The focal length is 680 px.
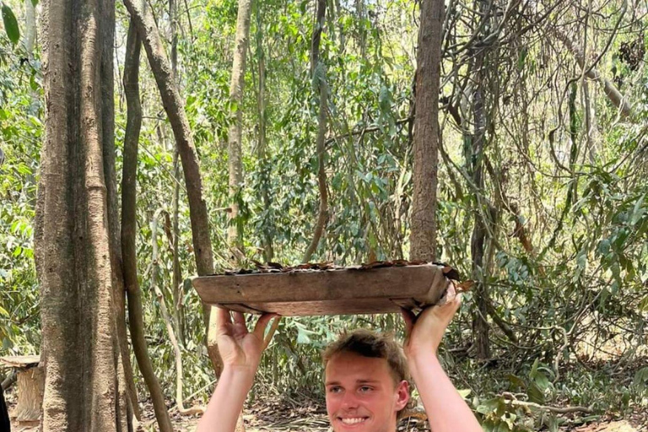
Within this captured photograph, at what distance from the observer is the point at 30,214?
210 inches

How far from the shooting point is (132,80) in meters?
2.79

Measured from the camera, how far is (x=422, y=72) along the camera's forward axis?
230 cm

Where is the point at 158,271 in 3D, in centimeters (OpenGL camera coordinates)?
(-116, -39, -475)

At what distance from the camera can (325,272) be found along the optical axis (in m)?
1.22

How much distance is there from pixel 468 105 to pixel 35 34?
7.41 m

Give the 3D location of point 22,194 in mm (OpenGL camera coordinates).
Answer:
(-2601, 186, -5863)

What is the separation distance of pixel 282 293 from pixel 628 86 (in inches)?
207

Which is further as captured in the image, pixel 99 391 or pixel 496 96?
pixel 496 96

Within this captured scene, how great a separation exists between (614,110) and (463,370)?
11.5 ft

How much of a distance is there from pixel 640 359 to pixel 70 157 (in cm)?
468

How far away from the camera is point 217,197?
635cm

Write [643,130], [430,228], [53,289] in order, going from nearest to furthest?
[53,289]
[430,228]
[643,130]

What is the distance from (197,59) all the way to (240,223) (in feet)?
8.39

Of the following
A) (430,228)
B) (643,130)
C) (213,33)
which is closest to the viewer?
(430,228)

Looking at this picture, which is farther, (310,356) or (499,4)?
(310,356)

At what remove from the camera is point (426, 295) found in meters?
1.22

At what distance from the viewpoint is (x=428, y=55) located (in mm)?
2260

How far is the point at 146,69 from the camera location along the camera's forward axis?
966 centimetres

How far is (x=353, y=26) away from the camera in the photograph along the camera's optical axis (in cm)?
448

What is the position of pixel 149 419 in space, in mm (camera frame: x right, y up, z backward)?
(-1287, -1505, -5023)

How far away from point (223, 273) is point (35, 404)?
336 centimetres

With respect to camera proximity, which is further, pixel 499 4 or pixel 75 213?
pixel 499 4
